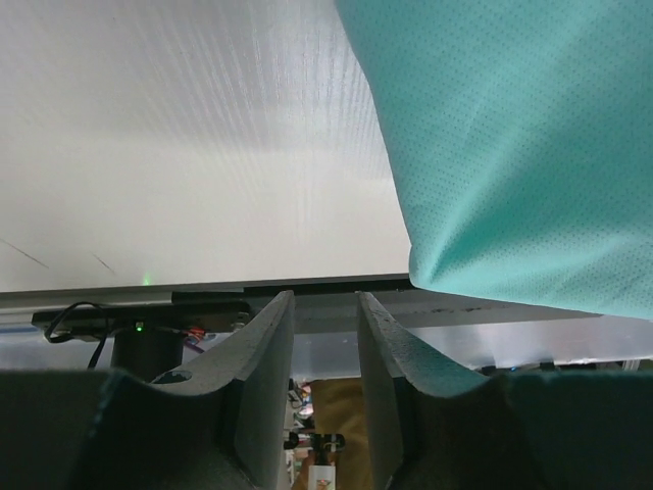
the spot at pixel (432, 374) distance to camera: 7.3 cm
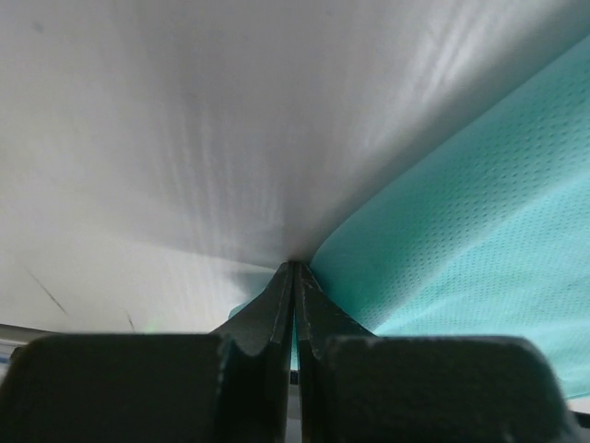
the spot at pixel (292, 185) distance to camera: 11.1 cm
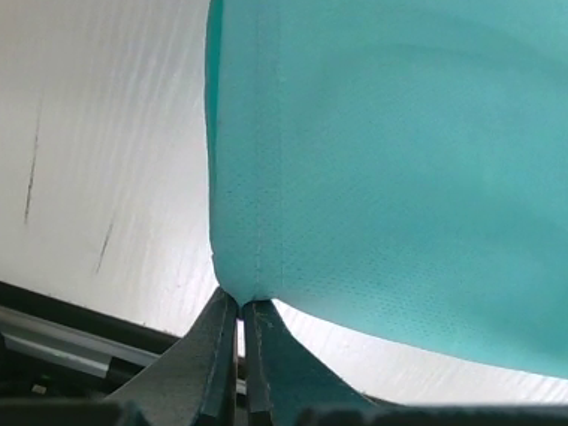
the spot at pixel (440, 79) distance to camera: 21.3 cm
